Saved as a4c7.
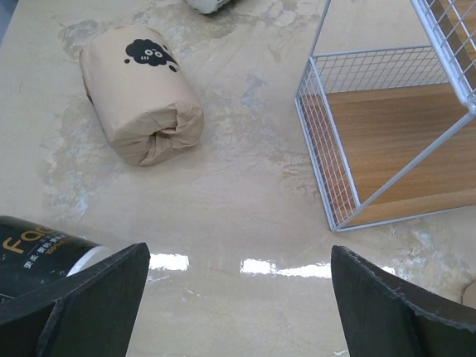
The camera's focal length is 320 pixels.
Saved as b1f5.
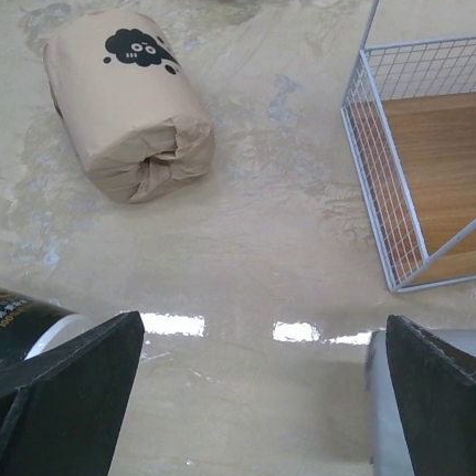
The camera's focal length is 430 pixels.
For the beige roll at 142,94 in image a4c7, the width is 99 millimetres.
